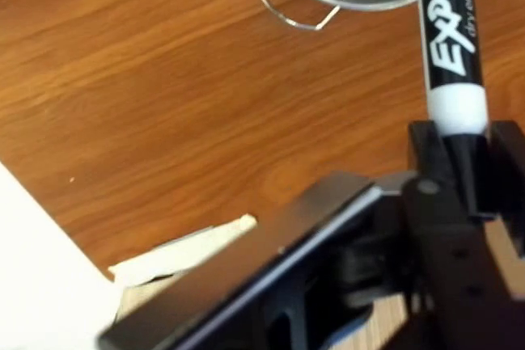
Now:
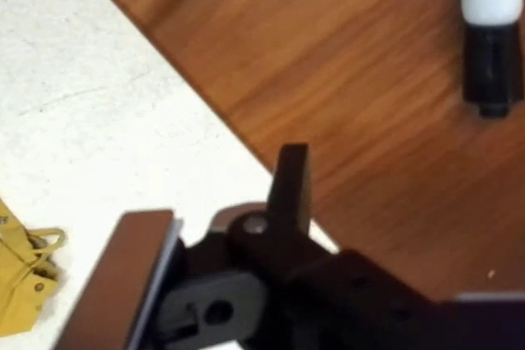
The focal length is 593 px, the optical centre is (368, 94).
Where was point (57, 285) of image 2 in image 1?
out of view
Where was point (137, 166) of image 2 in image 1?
out of view
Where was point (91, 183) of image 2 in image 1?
out of view
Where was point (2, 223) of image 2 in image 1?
out of view
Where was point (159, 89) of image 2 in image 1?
out of view
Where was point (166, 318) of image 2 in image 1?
on the gripper
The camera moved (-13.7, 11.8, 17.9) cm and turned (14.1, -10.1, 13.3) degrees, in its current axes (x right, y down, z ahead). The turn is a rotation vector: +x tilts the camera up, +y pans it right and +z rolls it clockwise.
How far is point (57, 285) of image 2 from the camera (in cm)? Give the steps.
In image 1: out of view, so can't triangulate
Depth by eye: about 105.4 cm
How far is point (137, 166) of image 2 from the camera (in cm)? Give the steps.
In image 1: out of view, so can't triangulate
Depth by eye: about 102.7 cm
